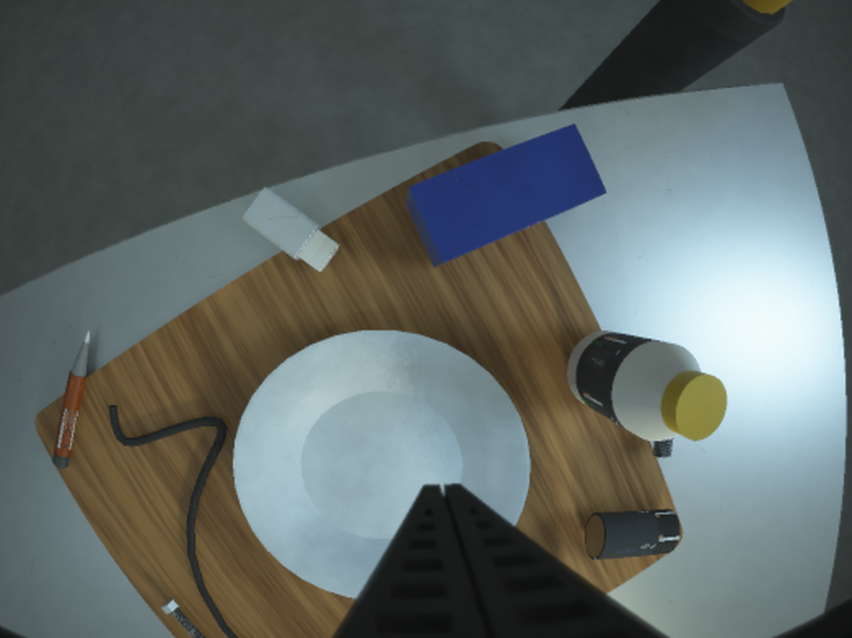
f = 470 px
Which way should you move, and how far in each direction, so you point directly at the bottle? Round it. Tell me briefly.

That's 4 inches to the right and 0 inches up.

Would the jaws have to travel up or down in the wrist-cam image to be aimed directly at the bolt? Tell me briefly.

Down.

Alignment to the plug, two components please: lateral and vertical. Round it. Tell me briefly.

Move 3 inches to the left and 4 inches up.

alignment move for the battery? Round it. Tell me briefly.

Jog 5 inches to the right and 4 inches down.

